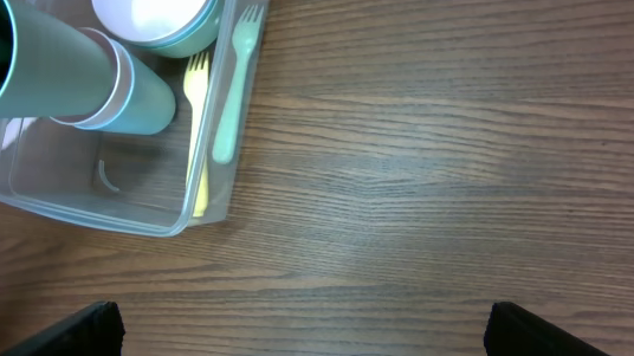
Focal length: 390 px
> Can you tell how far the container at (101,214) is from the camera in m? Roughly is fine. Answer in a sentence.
The distance from the camera to the container at (101,214) is 0.28m.
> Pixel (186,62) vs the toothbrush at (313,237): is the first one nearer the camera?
I can't spot any toothbrush.
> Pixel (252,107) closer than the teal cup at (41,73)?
no
